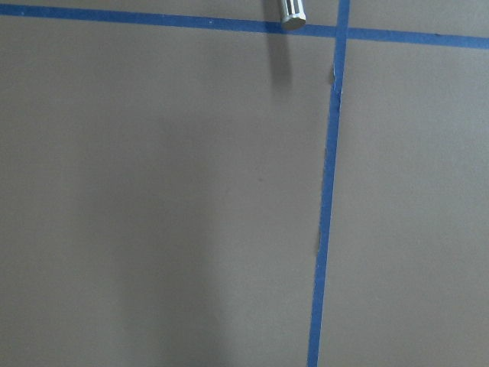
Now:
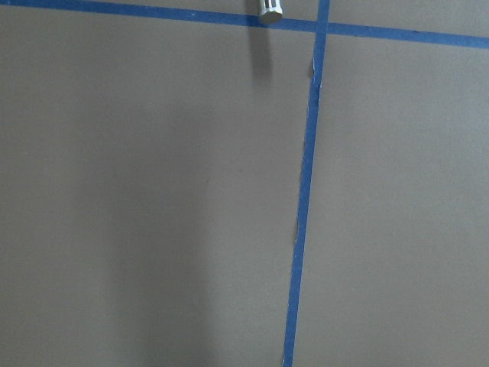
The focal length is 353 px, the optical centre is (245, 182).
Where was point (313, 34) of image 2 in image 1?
[333, 39]
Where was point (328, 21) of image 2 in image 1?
[349, 26]
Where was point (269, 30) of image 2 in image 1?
[288, 37]
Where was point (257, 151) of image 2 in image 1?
[277, 159]
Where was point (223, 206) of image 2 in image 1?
[243, 217]
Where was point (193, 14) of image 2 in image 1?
[210, 21]
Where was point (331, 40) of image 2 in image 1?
[351, 46]
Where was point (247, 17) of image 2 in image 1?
[266, 24]
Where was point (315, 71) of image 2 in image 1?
[335, 77]
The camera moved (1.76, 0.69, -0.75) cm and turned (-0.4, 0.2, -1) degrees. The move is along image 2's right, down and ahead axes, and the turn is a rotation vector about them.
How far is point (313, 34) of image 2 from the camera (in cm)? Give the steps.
Same point in image 1: (333, 39)
Lens distortion: small
Without the rotation = (333, 39) rotated by (0.4, -0.2, 1) degrees = (334, 38)
Parallax in x = 334 − 313 = 21 px
Pixels from centre = 334 − 245 = 89 px
Depth = (focal length × move right − pixels from centre × move ahead) ÷ parallax = (353 × 1.76 − 89 × (-0.75)) ÷ 21 = (621.28 − (-66.75)) ÷ 21 = 688.03 ÷ 21 = 32.8 cm
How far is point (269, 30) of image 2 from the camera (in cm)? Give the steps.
Same point in image 1: (288, 37)
Lens distortion: small
Without the rotation = (288, 37) rotated by (0.4, -0.2, 1) degrees = (289, 35)
Parallax in x = 289 − 269 = 20 px
Pixels from centre = 289 − 245 = 44 px
Depth = (focal length × move right − pixels from centre × move ahead) ÷ parallax = (353 × 1.76 − 44 × (-0.75)) ÷ 20 = (621.28 − (-33)) ÷ 20 = 654.28 ÷ 20 = 32.7 cm
